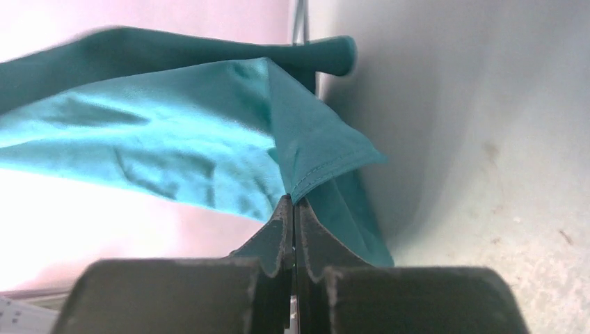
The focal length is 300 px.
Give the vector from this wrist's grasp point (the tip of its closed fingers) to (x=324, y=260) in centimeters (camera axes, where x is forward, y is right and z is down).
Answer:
(-7.6, 0.8, 0.6)

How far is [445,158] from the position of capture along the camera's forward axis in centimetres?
20.7

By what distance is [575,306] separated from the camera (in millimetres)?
135

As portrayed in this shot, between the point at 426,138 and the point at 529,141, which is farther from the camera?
the point at 426,138

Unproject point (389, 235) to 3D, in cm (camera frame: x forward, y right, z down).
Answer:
(27.4, 8.4, 6.2)

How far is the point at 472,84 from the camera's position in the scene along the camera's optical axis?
0.601 ft

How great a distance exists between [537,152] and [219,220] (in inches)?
29.24

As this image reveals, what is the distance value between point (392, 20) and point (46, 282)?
924mm

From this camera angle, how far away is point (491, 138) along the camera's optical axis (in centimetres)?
17.2

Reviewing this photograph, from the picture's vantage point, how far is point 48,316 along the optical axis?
468 millimetres

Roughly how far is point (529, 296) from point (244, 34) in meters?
0.643

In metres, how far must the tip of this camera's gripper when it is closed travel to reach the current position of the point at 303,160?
0.021

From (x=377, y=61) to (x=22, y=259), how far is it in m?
0.866

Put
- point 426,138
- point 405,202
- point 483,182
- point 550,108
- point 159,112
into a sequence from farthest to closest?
point 405,202, point 426,138, point 159,112, point 483,182, point 550,108

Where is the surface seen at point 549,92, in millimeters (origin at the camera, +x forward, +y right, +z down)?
(142, 120, -36)

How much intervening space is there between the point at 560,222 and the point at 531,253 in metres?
0.023

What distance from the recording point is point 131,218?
724mm

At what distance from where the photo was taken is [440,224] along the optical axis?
212 mm

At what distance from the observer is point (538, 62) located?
146 mm

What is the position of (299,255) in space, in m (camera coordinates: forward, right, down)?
(0.082, 0.001, 0.024)

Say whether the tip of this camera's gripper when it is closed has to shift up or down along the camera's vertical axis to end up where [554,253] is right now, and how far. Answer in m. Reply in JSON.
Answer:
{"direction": "down", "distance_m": 0.025}

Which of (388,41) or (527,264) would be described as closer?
(527,264)

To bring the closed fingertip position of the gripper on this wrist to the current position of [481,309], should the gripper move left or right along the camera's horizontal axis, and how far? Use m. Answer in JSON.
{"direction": "right", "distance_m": 0.020}

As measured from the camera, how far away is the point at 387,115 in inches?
10.65

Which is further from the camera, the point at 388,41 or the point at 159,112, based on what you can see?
the point at 388,41

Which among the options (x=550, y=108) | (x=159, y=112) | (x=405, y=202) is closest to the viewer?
(x=550, y=108)

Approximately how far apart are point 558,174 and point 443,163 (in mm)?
73
